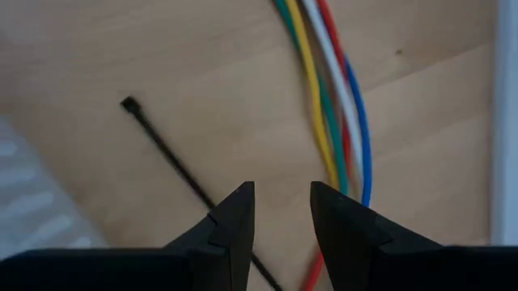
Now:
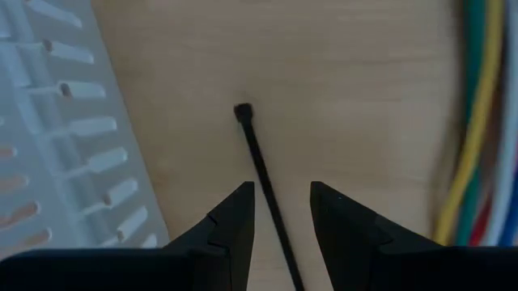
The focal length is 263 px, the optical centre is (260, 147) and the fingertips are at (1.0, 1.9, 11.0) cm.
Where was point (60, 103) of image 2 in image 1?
out of view
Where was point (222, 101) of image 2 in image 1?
[110, 102]
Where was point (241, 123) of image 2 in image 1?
[133, 115]
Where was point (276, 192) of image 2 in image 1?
[188, 166]
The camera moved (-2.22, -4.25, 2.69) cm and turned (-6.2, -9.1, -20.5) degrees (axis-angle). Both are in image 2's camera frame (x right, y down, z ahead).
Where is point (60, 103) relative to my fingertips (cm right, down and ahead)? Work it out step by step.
Same point in image 1: out of view, so can't triangulate
Depth ≈ 9.0 cm
Right of the camera = (x - centre x) * depth / focal length = (60 - 260) * 9.0 / 263 = -6.8 cm
Down from the camera = (y - centre y) * depth / focal length = (103 - 147) * 9.0 / 263 = -1.5 cm
Offset = (right, down, depth) - fingertips = (-6.8, -1.5, 9.0) - (1.0, 1.9, 11.0) = (-7.8, -3.4, -2.0) cm
Between the fingers? no
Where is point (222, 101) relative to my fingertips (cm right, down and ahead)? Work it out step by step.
Same point in image 1: (110, 102)
Lens distortion: small
With the camera's turn undone = (110, 102) rotated by (6.2, 9.1, 20.5) degrees = (185, 35)
Shift in y = 35 - 101 = -66 px
Pixels from centre = 35 - 147 = -112 px
Depth = (focal length * move down - pixels from centre * move ahead) / shift = (263 * (-4.25) - (-112) * 2.69) / (-66) = (-1117.75 - (-301.28)) / (-66) = -816.47 / (-66) = 12.4 cm
Right of the camera = (x - centre x) * depth / focal length = (222 - 260) * 12.4 / 263 = -1.8 cm
Down from the camera = (y - centre y) * depth / focal length = (101 - 147) * 12.4 / 263 = -2.2 cm
Offset = (right, down, depth) - fingertips = (-1.8, -2.2, 12.4) - (1.0, 1.9, 11.0) = (-2.8, -4.1, 1.4) cm
Between the fingers? no
